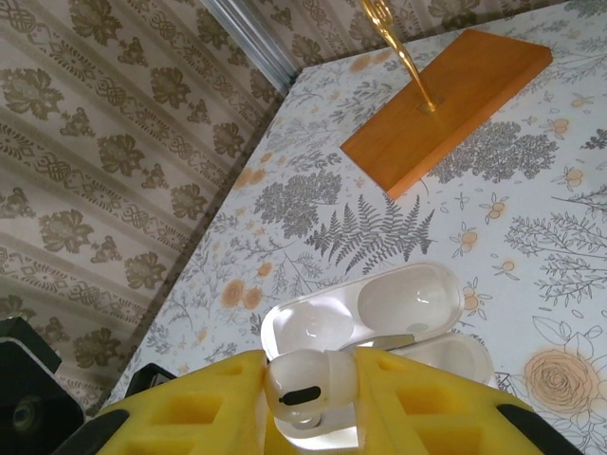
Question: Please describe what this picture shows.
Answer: A yellow gripper holds a white earbud above an open white case on a plant-patterned surface, with a gold-coloured object on a wooden base behind it and patterned wallpaper to the side.

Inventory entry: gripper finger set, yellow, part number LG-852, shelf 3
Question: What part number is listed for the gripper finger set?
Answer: The listed part number is LG-852.

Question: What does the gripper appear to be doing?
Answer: It is holding a white earbud over an open white case, seemingly to put it in or take it out.

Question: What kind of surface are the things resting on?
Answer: A white surface with a botanical print

Question: Along the approach vector, what's the offset from the TCP to the open case at (379, 327)? Reply in plain English.
Answer: The forward offset of the open case at (379, 327) from the gripper's fingertips along the tool axis is 1.4 cm.

Question: Is the open case at (379, 327) rightward of where the gripper currently is? Reply YES or NO.
Answer: YES

